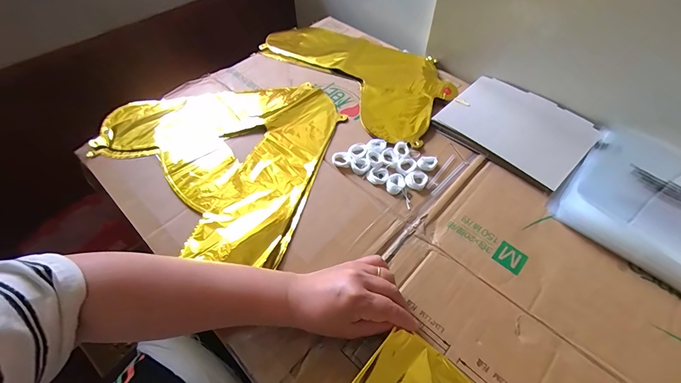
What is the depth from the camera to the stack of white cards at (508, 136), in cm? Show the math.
Edges: (458, 94), (578, 162)
Real size parallel to the image plane ≈ 22.0 cm
Apparent size = √((578 − 458)² + (162 − 94)²) = 138 px
Focal length ≈ 320 px
Distance = focal length × real size ÷ apparent size = 320 × 22.0 ÷ 138 = 51.0 cm
